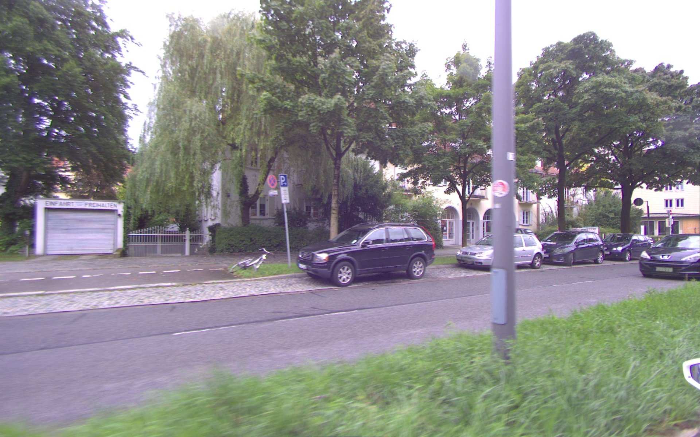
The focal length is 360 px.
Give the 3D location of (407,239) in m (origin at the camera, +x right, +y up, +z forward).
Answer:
(1.79, -0.56, 11.73)

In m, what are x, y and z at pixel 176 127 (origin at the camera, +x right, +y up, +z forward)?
(-7.16, 3.65, 14.58)

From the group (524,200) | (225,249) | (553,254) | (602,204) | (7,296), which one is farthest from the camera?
(602,204)

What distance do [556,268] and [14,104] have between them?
77.2ft

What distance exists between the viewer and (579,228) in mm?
34105

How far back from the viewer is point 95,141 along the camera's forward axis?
65.7 ft

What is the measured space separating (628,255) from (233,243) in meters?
22.0

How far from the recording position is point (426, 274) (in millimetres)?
12331

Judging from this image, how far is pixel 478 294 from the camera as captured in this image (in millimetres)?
8238

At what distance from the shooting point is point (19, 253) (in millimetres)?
16192

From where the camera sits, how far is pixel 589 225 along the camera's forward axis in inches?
1381

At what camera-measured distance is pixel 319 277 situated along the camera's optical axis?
11059mm

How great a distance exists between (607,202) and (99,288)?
150 feet

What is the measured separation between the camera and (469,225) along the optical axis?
3327 cm

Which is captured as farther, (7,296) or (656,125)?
(656,125)

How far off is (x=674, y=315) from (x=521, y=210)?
34.3 meters

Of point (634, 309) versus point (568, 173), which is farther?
point (568, 173)

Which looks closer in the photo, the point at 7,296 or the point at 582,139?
the point at 7,296

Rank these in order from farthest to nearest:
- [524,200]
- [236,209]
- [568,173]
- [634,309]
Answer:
[524,200] > [568,173] > [236,209] > [634,309]

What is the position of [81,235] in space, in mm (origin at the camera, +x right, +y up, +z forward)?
(-13887, -700, 18359)

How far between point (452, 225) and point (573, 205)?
19.2 metres

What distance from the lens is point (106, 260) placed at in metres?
13.6

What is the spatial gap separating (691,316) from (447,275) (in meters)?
7.23
